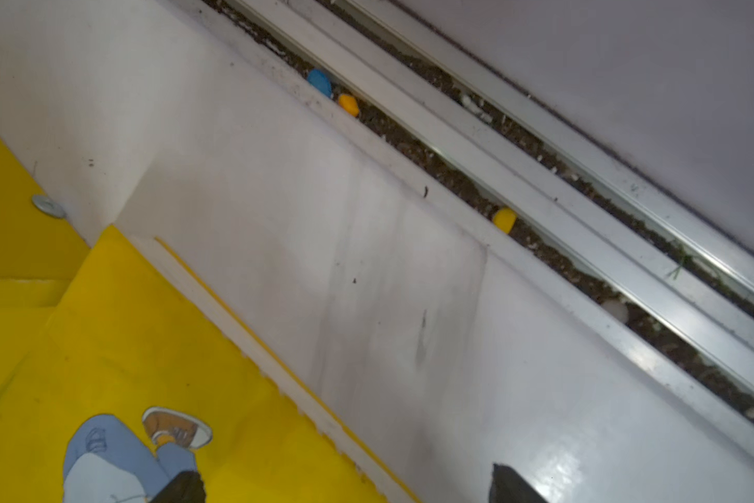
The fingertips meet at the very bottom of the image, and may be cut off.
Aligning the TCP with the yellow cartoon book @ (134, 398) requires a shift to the left.
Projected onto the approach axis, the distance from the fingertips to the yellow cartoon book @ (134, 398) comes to 1 in.
